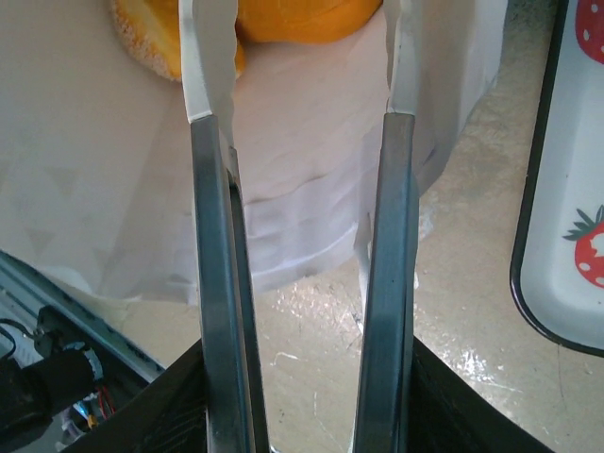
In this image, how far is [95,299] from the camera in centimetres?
43.5

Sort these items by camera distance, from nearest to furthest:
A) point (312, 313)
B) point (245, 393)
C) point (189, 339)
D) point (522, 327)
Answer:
point (245, 393), point (522, 327), point (312, 313), point (189, 339)

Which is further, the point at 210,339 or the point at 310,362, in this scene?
the point at 310,362

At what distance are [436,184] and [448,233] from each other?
36 millimetres

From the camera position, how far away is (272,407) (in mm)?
344

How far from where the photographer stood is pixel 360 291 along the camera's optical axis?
28.9cm

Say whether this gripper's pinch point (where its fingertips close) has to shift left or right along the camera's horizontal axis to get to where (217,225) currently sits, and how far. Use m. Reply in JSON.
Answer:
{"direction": "left", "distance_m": 0.020}

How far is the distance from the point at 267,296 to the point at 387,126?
265 mm

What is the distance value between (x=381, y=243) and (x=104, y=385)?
0.467 metres

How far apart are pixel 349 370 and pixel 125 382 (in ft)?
0.902

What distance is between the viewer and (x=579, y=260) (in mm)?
226

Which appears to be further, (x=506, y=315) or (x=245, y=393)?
(x=506, y=315)

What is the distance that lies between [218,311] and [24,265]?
552 millimetres

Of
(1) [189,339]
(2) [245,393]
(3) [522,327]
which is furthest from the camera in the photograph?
(1) [189,339]

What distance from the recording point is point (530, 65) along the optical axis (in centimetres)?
22.7

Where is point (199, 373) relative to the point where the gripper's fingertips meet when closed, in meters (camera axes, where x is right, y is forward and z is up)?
(-0.022, -0.021, 0.002)

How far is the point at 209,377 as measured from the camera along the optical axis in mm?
74

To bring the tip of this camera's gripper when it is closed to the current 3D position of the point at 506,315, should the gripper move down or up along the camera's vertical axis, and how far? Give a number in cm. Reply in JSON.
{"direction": "down", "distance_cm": 3.0}

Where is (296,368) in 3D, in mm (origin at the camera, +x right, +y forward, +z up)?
(-5, 327, -128)

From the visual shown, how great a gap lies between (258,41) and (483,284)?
0.747 feet

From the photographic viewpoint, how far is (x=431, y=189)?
0.858ft

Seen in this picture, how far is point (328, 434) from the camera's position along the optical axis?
32.2 centimetres

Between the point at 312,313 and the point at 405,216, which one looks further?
the point at 312,313

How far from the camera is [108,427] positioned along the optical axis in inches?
2.18

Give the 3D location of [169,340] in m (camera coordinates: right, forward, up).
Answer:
(-0.141, 0.391, -0.123)

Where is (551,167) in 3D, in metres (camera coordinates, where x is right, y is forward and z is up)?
(0.152, 0.223, 0.035)

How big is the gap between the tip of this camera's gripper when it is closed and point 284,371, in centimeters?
25.9
